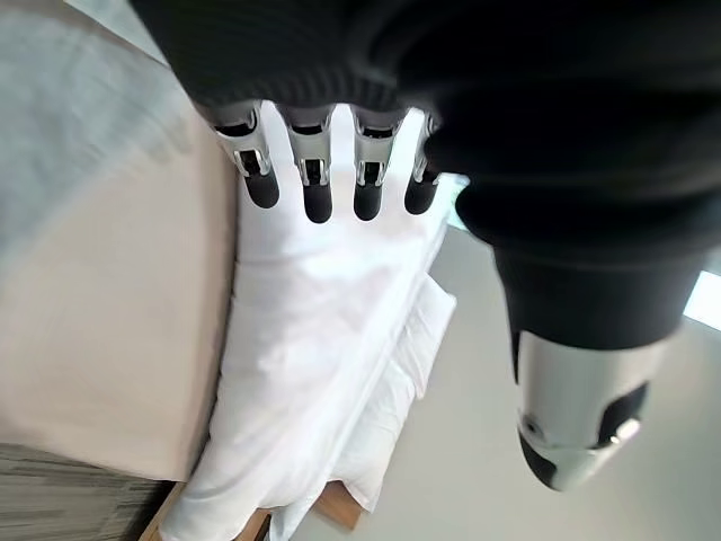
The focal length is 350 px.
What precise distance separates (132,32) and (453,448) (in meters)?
1.460

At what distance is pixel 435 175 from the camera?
0.449 ft

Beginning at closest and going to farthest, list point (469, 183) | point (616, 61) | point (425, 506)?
1. point (616, 61)
2. point (469, 183)
3. point (425, 506)

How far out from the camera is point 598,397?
67 millimetres

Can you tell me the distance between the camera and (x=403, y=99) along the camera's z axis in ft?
0.216

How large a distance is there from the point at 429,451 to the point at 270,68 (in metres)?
1.468

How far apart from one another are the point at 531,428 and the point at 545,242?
48mm

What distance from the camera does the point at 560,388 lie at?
2.71 inches

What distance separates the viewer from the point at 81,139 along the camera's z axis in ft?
0.474

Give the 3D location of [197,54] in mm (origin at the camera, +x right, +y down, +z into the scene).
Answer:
(-31, -43, 66)

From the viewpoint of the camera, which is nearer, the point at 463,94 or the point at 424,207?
the point at 463,94

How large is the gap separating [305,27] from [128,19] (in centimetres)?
14.7

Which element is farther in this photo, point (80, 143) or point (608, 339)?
point (80, 143)

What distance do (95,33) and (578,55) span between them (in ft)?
0.608

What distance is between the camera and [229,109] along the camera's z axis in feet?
0.311

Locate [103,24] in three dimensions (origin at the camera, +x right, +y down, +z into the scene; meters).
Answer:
(-0.107, -0.108, 0.143)

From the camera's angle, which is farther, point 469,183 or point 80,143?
point 80,143

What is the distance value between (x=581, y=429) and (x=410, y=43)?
7.8cm

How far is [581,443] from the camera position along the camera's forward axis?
2.93 inches

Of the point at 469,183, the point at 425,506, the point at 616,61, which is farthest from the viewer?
the point at 425,506

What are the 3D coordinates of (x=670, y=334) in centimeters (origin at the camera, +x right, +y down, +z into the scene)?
(5.3, 0.8, 6.1)

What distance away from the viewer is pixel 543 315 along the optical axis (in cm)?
6.2

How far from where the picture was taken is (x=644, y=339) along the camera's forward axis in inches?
2.34
